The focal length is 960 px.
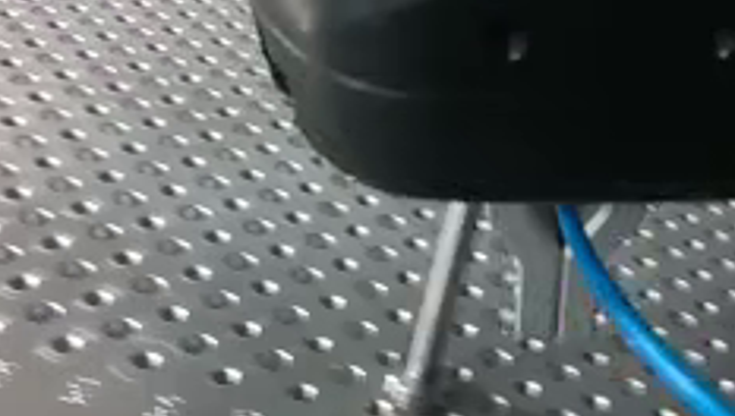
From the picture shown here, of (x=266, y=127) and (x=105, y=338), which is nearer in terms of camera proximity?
(x=105, y=338)

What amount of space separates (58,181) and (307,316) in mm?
97

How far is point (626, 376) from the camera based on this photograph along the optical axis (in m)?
0.273

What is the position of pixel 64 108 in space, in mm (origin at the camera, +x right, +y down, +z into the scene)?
(-104, -34, 353)

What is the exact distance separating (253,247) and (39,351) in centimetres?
7.3

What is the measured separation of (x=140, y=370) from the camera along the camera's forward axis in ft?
0.811

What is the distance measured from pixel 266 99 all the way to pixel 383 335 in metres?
0.144

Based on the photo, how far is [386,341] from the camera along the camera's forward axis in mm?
270

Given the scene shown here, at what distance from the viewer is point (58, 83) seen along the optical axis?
0.369 metres

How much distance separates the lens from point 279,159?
348mm

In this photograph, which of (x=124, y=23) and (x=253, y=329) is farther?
(x=124, y=23)

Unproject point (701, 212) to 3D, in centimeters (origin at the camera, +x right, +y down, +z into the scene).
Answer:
(13.0, 0.1, 36.3)

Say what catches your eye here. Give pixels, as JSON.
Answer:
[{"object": "glossy blue cable", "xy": [686, 398]}, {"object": "black housing", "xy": [591, 20]}]

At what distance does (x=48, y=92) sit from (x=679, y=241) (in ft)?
0.765

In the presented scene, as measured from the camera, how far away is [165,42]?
1.361ft

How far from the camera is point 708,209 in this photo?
0.368m

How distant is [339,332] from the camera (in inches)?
10.68

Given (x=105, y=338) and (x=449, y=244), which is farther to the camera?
(x=105, y=338)
